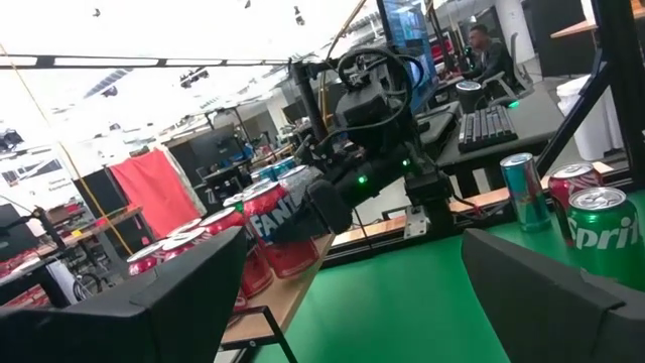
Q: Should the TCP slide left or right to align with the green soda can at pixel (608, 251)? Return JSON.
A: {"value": "right"}
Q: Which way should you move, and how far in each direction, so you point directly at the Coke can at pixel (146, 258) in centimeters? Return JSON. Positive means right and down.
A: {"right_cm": -23.4, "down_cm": 16.9}
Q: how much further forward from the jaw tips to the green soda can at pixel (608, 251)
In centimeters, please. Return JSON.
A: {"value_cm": 22.9}
